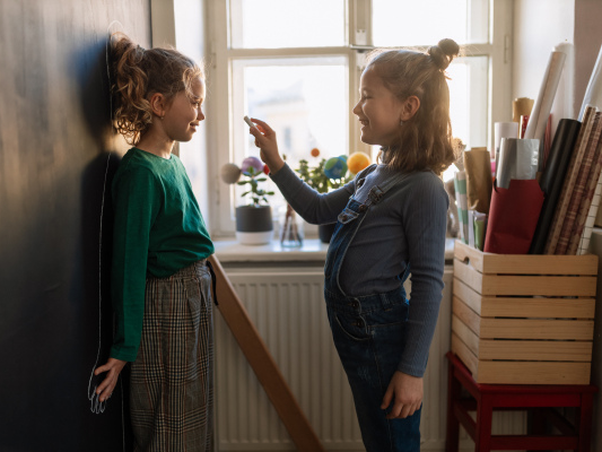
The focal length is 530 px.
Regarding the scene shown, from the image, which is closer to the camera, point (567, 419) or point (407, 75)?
point (407, 75)

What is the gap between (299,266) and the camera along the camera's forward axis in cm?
177

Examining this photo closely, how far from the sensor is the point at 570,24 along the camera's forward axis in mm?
1449

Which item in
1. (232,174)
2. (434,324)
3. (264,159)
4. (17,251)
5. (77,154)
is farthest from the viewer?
(232,174)

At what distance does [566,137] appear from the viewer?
1293 millimetres

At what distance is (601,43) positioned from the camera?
142cm

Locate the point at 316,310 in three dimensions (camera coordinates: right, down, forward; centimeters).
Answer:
(5, 27, 168)

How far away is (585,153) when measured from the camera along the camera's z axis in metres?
1.28

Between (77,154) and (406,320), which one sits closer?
(77,154)

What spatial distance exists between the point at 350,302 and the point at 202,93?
52 cm

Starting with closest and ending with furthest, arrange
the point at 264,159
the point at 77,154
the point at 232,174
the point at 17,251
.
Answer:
1. the point at 17,251
2. the point at 77,154
3. the point at 264,159
4. the point at 232,174

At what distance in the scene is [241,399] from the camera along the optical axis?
172 cm

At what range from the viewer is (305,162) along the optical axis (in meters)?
1.77

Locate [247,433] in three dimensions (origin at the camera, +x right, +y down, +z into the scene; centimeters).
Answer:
(-17, 68, 175)

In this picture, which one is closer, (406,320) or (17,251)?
(17,251)

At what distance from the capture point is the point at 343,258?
1.09 m

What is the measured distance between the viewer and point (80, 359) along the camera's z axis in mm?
868

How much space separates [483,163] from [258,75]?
0.91 metres

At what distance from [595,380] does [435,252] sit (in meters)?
0.69

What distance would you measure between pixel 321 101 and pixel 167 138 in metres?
0.98

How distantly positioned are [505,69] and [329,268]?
116cm

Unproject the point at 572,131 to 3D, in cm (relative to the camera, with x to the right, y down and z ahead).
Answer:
(65, -23, 129)

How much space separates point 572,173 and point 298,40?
1056mm
